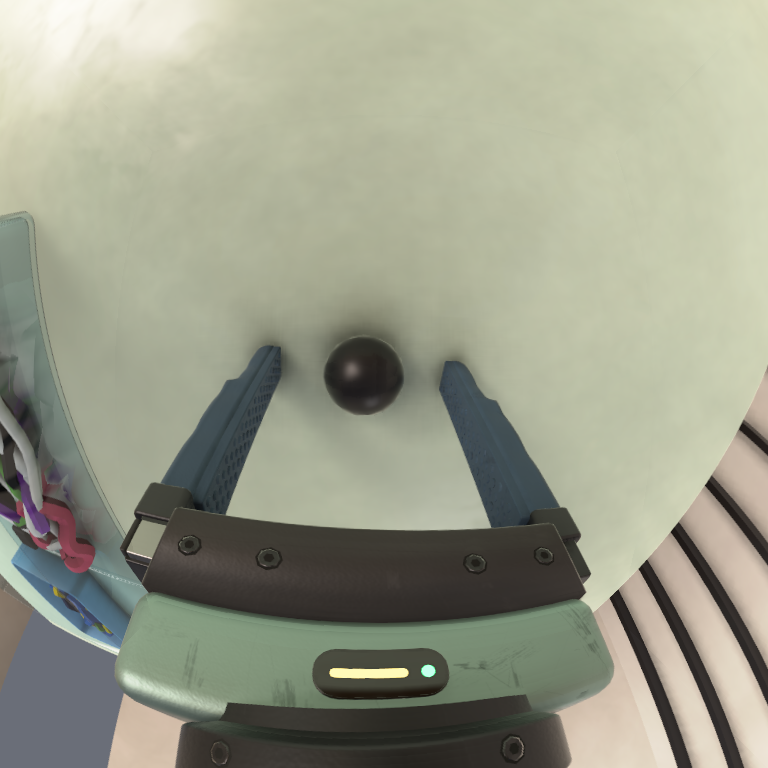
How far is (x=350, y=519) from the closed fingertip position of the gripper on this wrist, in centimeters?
11.4

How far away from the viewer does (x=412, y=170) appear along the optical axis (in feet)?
0.410

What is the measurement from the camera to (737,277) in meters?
0.147

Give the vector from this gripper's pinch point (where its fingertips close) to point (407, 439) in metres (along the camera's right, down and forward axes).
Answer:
(0.024, 0.039, 0.022)

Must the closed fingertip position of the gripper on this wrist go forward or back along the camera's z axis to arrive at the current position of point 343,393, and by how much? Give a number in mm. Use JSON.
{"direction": "back", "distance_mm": 30}

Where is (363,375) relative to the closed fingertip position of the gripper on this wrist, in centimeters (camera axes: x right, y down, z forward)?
(0.3, 0.4, -3.3)

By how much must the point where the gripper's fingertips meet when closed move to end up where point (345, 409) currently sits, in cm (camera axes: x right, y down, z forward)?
(-0.6, 1.9, -2.2)

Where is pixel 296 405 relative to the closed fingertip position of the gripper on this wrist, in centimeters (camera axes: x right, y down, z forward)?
(-3.5, 1.9, 0.8)

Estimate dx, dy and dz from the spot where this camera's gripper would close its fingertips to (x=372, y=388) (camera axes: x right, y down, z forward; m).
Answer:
(0.006, 0.010, -0.032)

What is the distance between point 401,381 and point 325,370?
0.107 feet

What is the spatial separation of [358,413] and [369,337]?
33 millimetres

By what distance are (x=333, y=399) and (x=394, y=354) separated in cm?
3.2

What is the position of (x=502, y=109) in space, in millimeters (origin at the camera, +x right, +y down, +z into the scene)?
(52, -121, 111)

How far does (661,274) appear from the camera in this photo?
149 millimetres

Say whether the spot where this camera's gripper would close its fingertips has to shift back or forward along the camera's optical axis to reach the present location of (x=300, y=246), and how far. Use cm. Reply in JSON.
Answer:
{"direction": "back", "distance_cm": 3.0}

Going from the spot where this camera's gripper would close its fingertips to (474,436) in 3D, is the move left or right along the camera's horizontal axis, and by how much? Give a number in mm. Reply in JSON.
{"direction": "right", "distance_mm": 44}

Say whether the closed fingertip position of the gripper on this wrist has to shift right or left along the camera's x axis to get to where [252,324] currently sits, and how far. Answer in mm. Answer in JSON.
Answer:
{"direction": "left", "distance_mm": 52}

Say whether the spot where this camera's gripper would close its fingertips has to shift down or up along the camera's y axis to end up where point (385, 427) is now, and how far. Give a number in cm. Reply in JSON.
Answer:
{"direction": "down", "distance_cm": 3.1}

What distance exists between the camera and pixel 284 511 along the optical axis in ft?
0.703

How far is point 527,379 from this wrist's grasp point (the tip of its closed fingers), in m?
0.090
